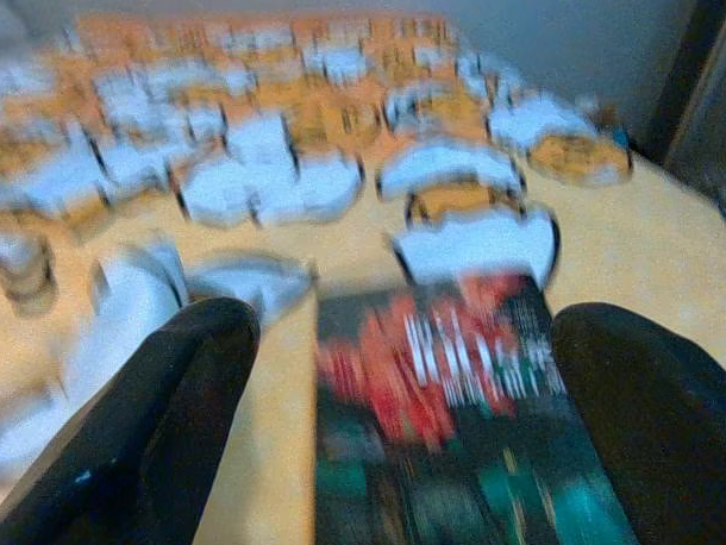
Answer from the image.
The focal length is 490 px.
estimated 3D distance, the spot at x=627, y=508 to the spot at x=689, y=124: 1434 mm
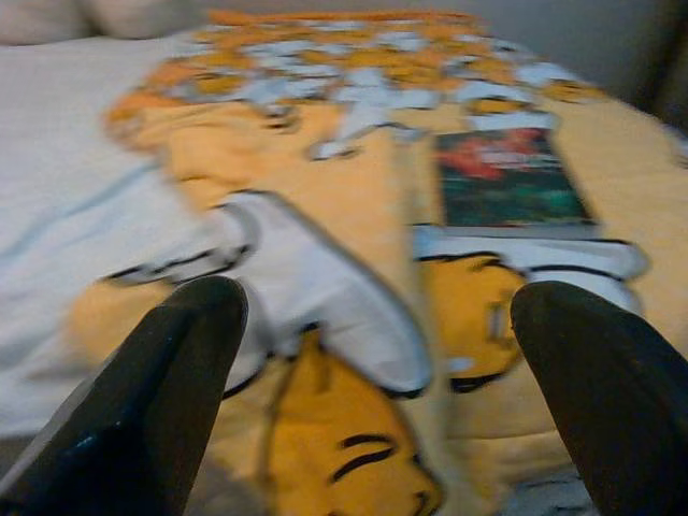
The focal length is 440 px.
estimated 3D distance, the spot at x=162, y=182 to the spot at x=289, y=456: 345 mm
